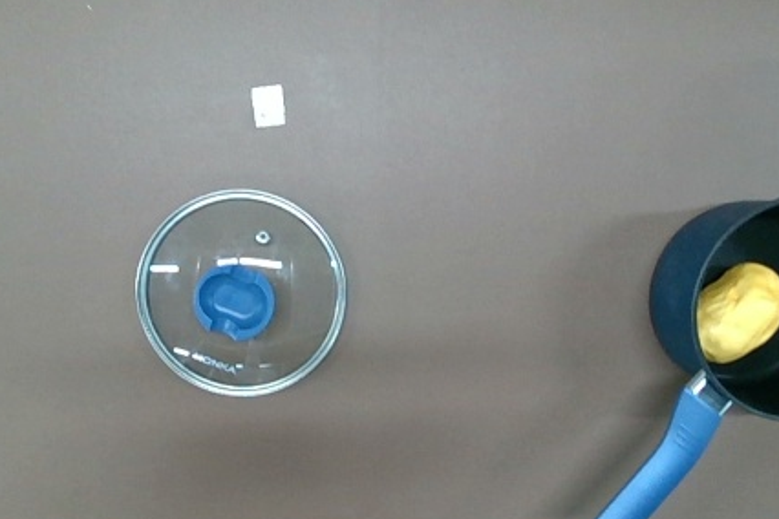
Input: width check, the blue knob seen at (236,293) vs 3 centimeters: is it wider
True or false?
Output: True.
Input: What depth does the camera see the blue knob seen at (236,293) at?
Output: Approximately 21.1 inches.
